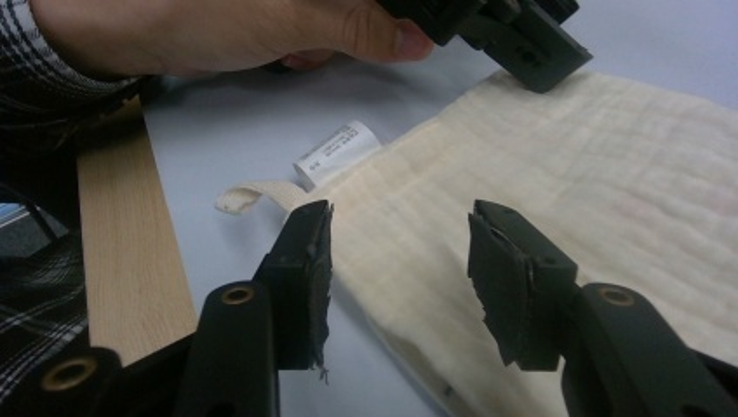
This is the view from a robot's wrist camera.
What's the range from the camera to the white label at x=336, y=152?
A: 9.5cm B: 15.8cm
B
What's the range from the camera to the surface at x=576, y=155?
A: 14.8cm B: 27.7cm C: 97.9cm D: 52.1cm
A
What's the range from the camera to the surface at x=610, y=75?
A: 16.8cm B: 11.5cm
A
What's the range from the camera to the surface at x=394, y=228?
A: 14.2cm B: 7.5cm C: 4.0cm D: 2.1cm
A
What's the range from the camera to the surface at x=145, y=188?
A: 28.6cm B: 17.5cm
B
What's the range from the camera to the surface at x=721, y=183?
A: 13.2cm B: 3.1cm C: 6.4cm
A
